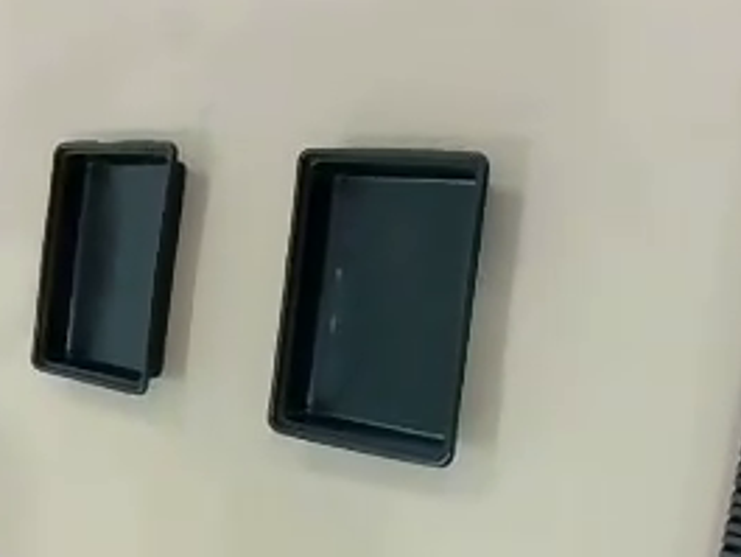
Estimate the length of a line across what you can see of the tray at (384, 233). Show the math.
True size ~ 18.8 cm
Edges: (360, 450), (396, 153)
Size in the image = sqrt((396 - 360)**2 + (450 - 153)**2) = 299 px
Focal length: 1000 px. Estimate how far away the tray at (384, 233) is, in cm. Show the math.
Distance from the camera = focal length * true size / size in the image = 1000 * 18.8 / 299 = 62.9 cm
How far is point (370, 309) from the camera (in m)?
0.656
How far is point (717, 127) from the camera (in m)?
0.517
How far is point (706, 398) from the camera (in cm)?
53.1
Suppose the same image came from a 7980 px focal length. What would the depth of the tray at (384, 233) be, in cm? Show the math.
Distance from the camera = focal length * true size / size in the image = 7980 * 18.8 / 299 = 501.8 cm
